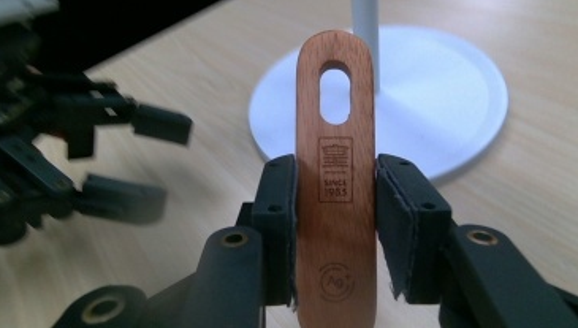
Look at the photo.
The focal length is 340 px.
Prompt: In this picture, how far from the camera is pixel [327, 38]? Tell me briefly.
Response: The range from the camera to pixel [327, 38] is 3.9 inches.

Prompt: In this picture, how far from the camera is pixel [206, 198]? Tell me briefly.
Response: The range from the camera to pixel [206, 198] is 10.1 inches.

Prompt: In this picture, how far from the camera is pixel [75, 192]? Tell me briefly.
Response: The range from the camera to pixel [75, 192] is 6.7 inches.

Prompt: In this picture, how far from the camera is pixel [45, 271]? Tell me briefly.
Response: The range from the camera to pixel [45, 271] is 9.6 inches.

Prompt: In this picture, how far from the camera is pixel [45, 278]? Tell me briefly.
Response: The range from the camera to pixel [45, 278] is 9.5 inches.

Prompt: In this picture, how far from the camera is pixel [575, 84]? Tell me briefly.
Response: The range from the camera to pixel [575, 84] is 9.8 inches.

